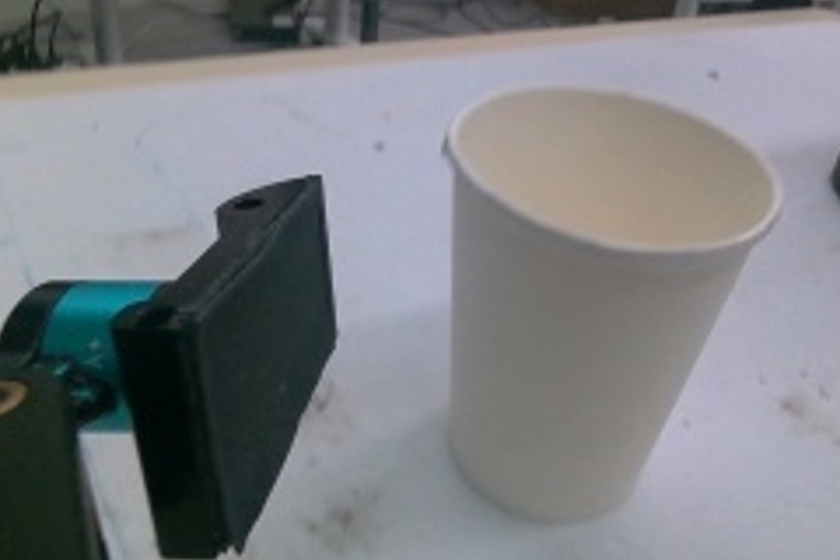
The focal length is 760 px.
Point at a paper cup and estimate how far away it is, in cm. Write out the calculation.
Pixel: (617, 201)
Opposite edges: (614, 96), (614, 505)
Apparent size = 505 − 96 = 409 px
Real size ≈ 10.5 cm
Distance = focal length × real size / apparent size = 760 × 10.5 / 409 = 19.5 cm
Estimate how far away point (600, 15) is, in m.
2.787
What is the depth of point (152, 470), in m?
0.070
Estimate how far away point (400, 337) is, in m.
0.241
